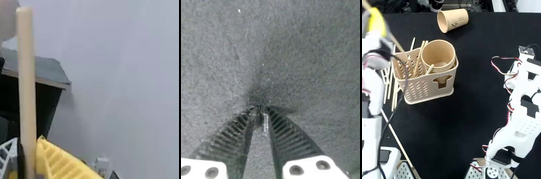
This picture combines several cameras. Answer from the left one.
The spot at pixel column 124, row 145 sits 1.385 m from the camera.
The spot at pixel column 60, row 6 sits 1.567 m from the camera.
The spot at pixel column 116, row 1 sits 1.537 m from the camera.
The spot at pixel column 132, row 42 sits 1.496 m from the camera.
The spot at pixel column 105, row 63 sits 1.595 m from the camera.
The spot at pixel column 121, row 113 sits 1.458 m from the camera.
